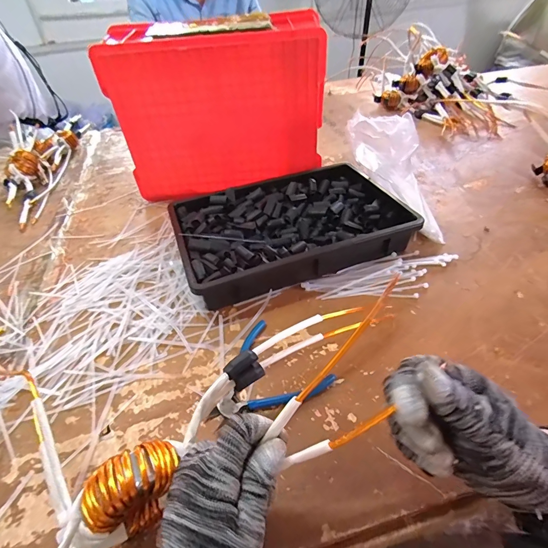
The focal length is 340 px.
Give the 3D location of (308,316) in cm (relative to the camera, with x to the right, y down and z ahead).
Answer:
(4.8, 6.0, 47.8)

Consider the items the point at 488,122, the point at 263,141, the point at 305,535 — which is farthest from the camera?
the point at 488,122

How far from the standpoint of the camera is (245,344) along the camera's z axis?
0.444 meters

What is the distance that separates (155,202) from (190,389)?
46.9 cm

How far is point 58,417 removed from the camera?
38.6 centimetres

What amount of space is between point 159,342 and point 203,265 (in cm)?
12.0

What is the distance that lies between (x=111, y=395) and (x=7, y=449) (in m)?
0.110

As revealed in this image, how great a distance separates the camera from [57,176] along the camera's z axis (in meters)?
0.854

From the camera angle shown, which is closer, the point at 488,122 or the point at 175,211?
the point at 175,211

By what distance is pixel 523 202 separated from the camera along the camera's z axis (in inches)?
25.36

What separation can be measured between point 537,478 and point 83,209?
817 millimetres

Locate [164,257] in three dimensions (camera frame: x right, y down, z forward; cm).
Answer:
(-18.9, -2.8, 58.1)

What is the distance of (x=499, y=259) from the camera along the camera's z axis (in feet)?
1.784

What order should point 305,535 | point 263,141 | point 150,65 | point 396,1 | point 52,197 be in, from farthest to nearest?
point 396,1 > point 52,197 > point 263,141 > point 150,65 > point 305,535

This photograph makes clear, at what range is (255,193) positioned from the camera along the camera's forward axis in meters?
0.631

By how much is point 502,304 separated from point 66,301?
63.9 centimetres

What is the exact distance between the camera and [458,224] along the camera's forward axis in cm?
61.6

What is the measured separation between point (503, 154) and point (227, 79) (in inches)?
26.43

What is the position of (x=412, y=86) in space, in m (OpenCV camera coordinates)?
(0.420, -0.568, 1.021)

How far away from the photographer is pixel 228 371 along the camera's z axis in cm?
31.7

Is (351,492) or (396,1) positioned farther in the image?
(396,1)

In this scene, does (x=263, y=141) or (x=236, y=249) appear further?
(x=263, y=141)

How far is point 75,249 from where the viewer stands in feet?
2.048
